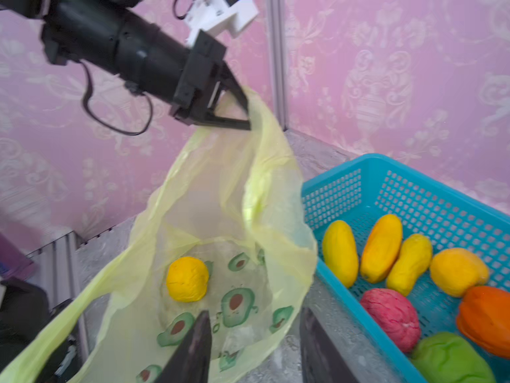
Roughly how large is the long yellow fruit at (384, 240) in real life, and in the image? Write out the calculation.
Real span ≈ 12.9 cm
Endpoints: (368, 282), (395, 215)
Span in pixels = sqrt((395 - 368)^2 + (282 - 215)^2) = 72 px
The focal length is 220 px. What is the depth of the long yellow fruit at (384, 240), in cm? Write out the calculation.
Distance = focal length * real span / span in pixels = 220 * 12.9 / 72 = 39.4 cm
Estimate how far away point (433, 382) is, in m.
0.236
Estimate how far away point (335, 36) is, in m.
0.565
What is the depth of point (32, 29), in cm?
40.7
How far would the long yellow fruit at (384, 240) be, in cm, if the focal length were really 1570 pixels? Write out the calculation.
Distance = focal length * real span / span in pixels = 1570 * 12.9 / 72 = 281.3 cm
